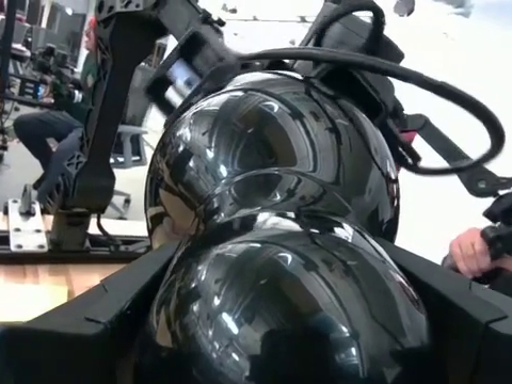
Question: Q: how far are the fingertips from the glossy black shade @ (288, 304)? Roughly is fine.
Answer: approx. 5 cm

